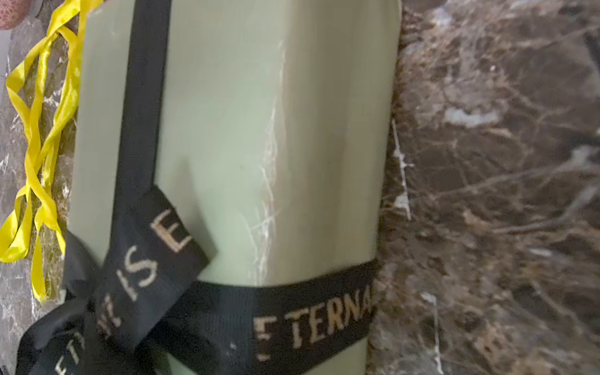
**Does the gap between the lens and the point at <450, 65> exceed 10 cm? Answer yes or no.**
yes

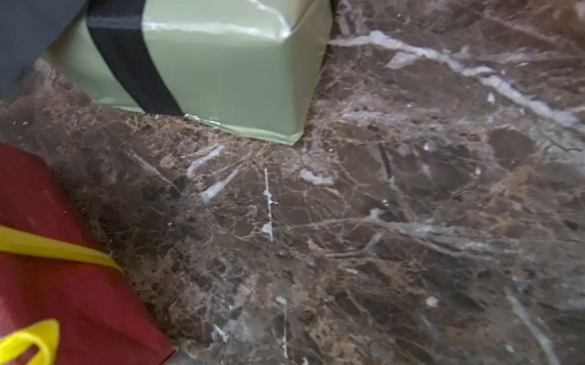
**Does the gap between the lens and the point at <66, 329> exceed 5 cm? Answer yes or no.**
yes

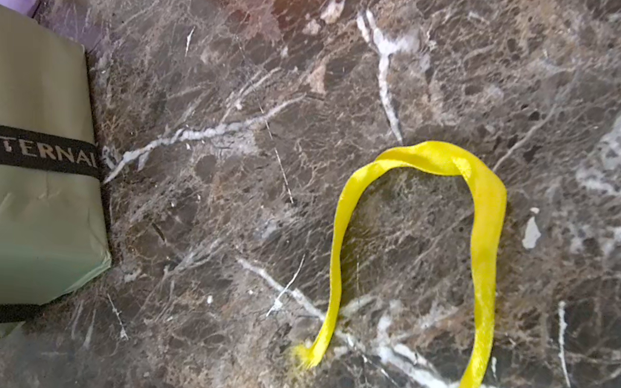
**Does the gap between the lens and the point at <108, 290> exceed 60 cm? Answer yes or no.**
no

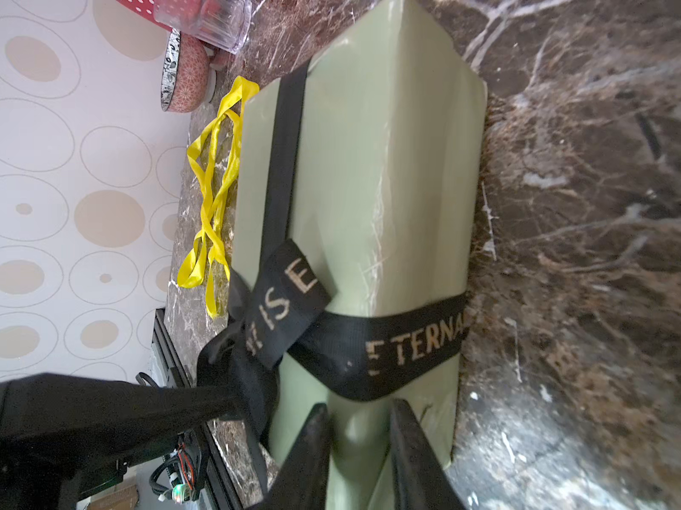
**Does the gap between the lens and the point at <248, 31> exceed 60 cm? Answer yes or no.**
no

